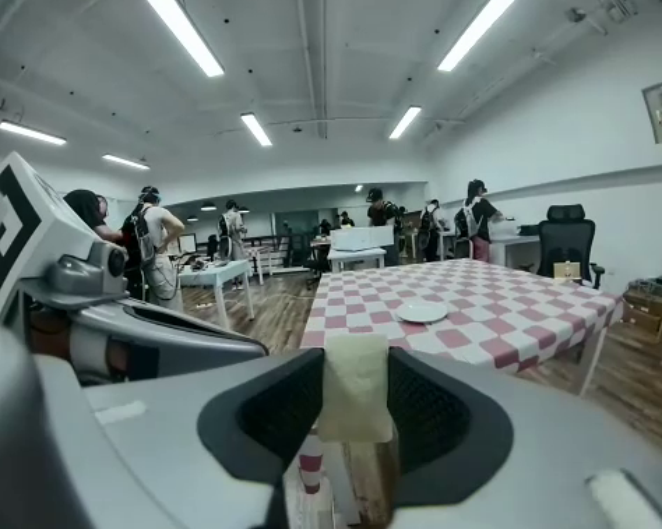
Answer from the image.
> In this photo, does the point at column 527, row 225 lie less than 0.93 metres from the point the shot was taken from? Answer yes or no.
no
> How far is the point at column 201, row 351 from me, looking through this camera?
In camera coordinates, the point at column 201, row 351 has a depth of 0.11 metres.
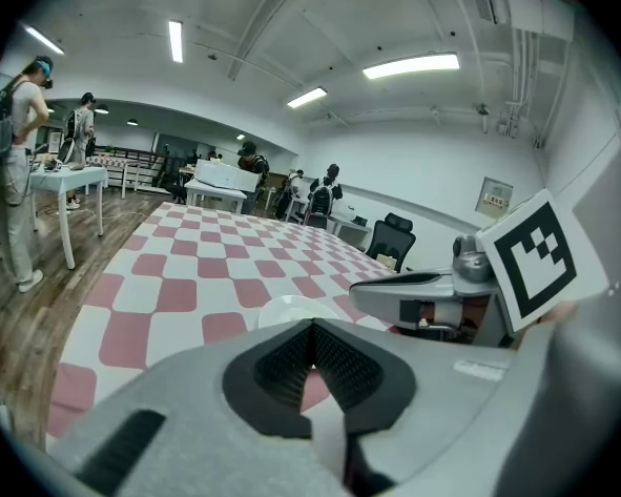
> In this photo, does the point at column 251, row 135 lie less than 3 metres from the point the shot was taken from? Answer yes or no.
no
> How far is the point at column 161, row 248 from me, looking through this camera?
In camera coordinates, the point at column 161, row 248 has a depth of 0.29 metres.
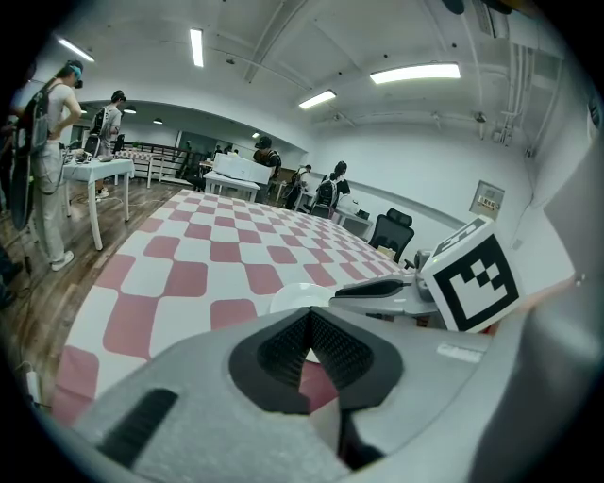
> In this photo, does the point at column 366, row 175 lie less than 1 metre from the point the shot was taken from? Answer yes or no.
no
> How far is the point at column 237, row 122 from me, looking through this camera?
In camera coordinates, the point at column 237, row 122 has a depth of 3.06 metres.
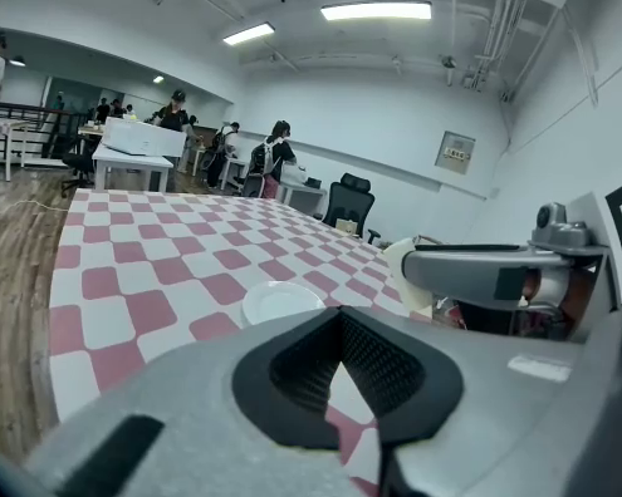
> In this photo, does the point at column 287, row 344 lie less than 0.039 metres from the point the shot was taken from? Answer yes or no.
no
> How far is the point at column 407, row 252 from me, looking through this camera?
In camera coordinates, the point at column 407, row 252 has a depth of 0.13 metres.
